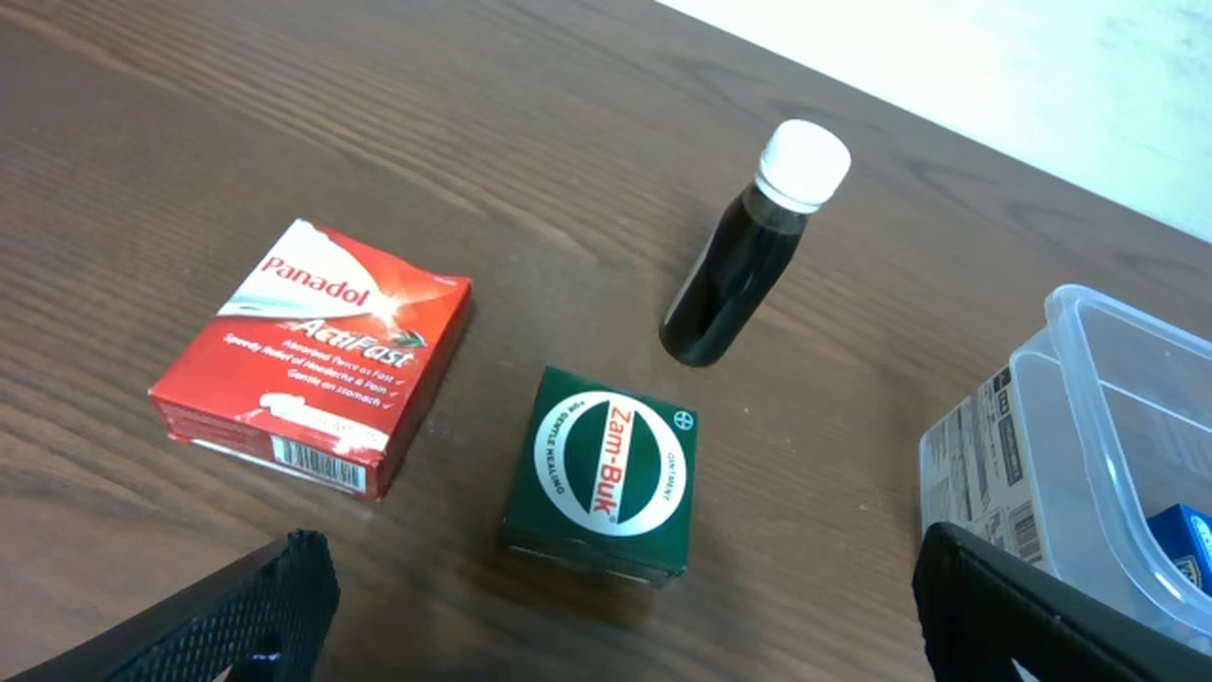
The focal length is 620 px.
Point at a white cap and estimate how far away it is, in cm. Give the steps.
Position in the image: (805, 158)
Edge pixels: (777, 203), (826, 129)
Apparent size = sqrt((826 - 777)^2 + (203 - 129)^2) = 89 px
True size ≈ 3.3 cm
Depth = focal length * true size / apparent size = 620 * 3.3 / 89 = 23.0 cm
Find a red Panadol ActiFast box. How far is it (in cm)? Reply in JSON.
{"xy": [296, 389], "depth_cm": 19.4}
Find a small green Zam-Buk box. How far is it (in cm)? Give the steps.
Position in the image: (603, 484)
Edge pixels: (587, 568), (635, 396)
Apparent size = sqrt((635 - 587)^2 + (568 - 396)^2) = 179 px
True size ≈ 6.4 cm
Depth = focal length * true size / apparent size = 620 * 6.4 / 179 = 22.2 cm
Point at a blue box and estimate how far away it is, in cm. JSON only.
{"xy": [1180, 527], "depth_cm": 27.1}
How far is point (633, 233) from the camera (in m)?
0.334
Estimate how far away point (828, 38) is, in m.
0.524
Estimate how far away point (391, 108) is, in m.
0.339
